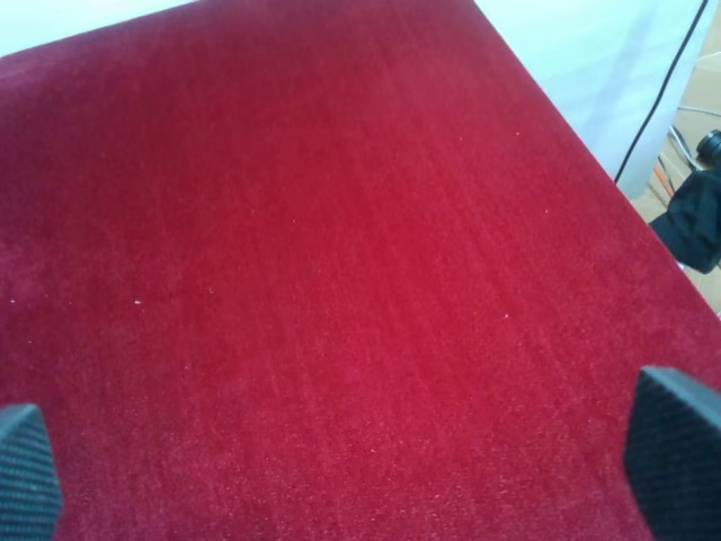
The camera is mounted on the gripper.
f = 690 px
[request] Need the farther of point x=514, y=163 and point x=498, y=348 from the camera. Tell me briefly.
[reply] Point x=514, y=163, by depth.
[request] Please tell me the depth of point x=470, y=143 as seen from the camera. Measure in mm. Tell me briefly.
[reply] About 502 mm.
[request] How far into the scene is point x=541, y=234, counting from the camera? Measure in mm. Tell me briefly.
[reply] 449 mm, roughly.
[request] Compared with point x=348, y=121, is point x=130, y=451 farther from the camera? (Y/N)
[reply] N.
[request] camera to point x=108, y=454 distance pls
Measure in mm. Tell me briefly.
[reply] 385 mm from the camera.
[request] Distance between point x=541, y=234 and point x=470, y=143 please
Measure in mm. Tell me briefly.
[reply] About 95 mm apart.
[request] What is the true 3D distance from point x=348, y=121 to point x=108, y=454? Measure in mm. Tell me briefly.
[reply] It comes to 289 mm.
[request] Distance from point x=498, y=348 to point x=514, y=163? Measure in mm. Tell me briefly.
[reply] Around 150 mm, point to point.
